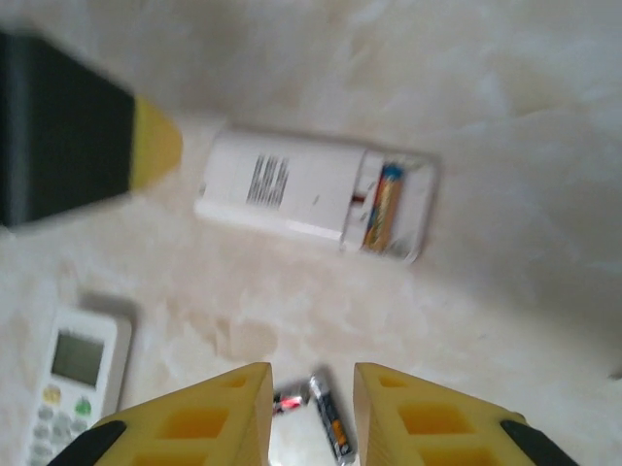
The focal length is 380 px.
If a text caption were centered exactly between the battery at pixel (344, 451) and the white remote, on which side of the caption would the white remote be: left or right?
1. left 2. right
1
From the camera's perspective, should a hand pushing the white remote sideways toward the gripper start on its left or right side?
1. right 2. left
2
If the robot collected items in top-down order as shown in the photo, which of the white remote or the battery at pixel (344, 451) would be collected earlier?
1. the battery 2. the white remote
2
